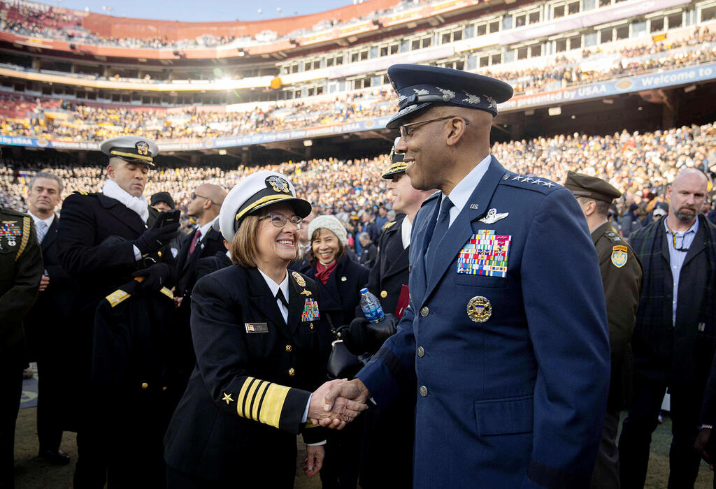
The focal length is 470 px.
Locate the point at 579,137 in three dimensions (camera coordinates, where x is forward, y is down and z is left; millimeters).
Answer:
(23766, -5457, -11252)

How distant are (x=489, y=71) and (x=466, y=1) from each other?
551 centimetres

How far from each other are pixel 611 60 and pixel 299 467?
26150mm

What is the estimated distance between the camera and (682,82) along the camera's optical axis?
1850cm

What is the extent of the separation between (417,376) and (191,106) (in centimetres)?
4554

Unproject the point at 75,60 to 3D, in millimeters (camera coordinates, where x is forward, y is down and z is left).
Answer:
(42656, -16814, 25811)

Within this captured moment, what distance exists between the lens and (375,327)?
230cm

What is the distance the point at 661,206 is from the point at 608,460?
7.12 m

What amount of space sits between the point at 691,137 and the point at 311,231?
700 inches

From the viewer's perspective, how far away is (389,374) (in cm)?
207

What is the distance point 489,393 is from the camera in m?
1.54

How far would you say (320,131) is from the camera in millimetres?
30297

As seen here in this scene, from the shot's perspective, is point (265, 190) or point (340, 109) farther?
point (340, 109)

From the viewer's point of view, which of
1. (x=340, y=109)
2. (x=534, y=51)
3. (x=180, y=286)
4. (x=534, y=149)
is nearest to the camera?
(x=180, y=286)

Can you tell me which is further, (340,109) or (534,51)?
(340,109)

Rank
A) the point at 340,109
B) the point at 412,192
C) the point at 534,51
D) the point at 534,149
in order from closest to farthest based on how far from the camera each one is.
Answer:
the point at 412,192 < the point at 534,149 < the point at 534,51 < the point at 340,109

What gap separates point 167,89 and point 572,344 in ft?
154

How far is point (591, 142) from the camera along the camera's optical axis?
19172 millimetres

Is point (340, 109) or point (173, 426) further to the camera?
point (340, 109)

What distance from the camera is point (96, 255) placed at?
3266 mm

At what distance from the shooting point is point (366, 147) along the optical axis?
109 feet

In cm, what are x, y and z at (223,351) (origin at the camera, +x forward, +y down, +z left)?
(209, 48, 60)

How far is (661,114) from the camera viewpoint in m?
22.9
